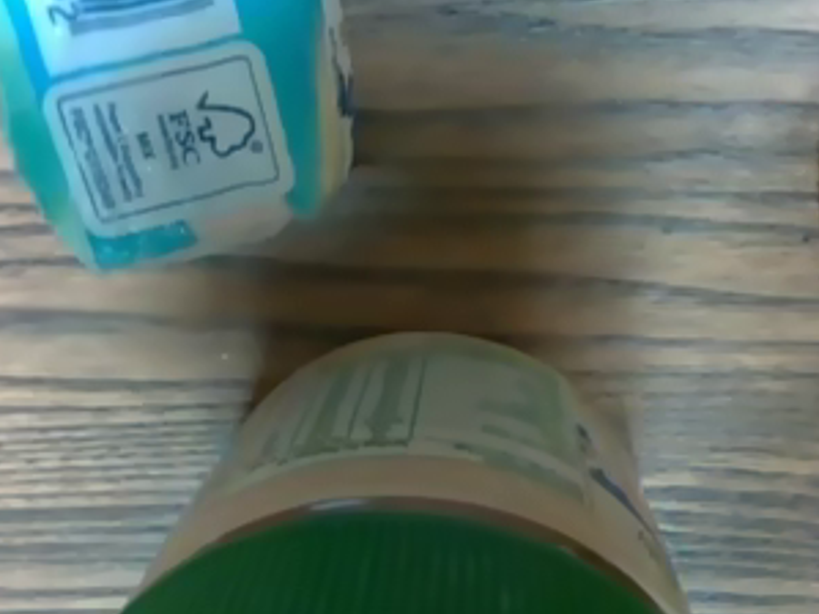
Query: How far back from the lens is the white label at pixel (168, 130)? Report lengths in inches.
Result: Maybe 3 inches.
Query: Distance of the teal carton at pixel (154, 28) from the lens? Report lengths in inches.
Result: It's 3 inches away.
